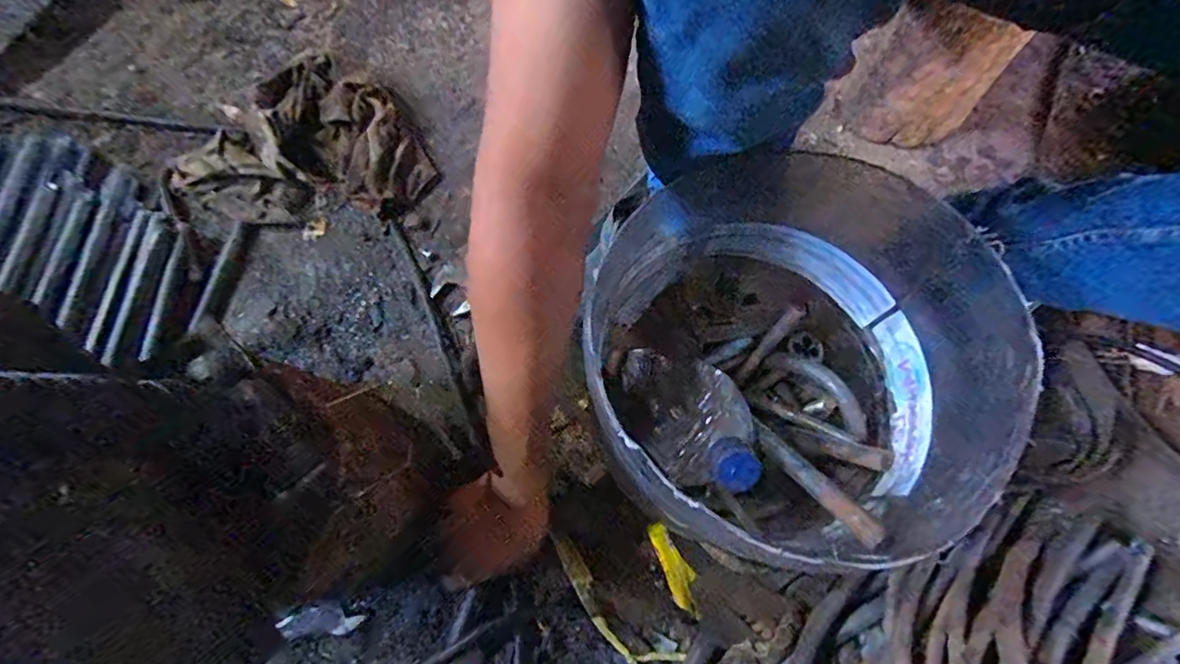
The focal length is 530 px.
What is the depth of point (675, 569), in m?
0.514
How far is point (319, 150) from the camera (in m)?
0.582
